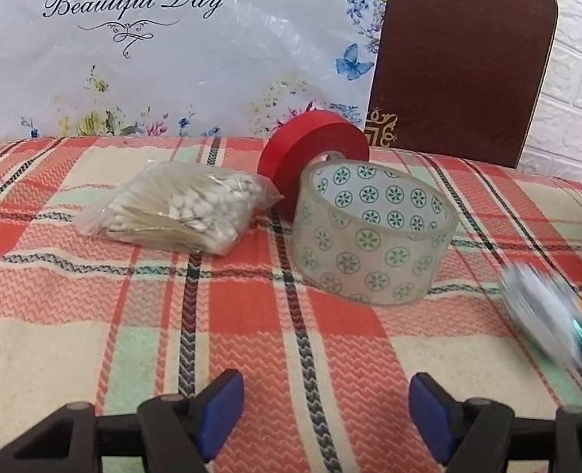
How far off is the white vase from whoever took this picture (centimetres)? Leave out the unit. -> Not found.
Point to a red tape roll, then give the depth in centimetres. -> (314, 152), 24.0 cm
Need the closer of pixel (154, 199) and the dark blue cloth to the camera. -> Not in the image.
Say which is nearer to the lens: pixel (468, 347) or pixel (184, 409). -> pixel (184, 409)
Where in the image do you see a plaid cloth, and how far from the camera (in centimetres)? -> (49, 313), 16.6 cm
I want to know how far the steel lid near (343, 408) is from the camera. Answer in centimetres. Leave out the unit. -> Not in this picture.
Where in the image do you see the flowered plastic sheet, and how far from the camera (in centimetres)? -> (153, 25), 33.3 cm
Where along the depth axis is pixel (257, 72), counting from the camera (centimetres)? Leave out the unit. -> 37.1
